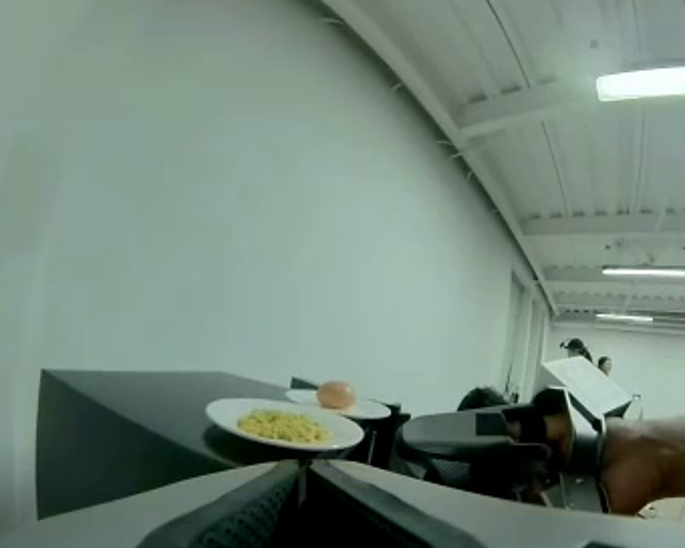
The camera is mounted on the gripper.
What's the 3D distance the point at (83, 464) to the point at (466, 252) (cm)?
236.7 cm
Could you check if the point at (129, 305) is closer to the camera than 40 cm? Return a boolean.
False
Let me know the depth of the pale orange egg-like food at (337, 397). Report lengths in cm. Not visible? Then just say "can't see it".
40.1 cm
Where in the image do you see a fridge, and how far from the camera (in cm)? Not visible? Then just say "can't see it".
can't see it
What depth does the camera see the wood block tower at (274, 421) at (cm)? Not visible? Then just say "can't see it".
can't see it
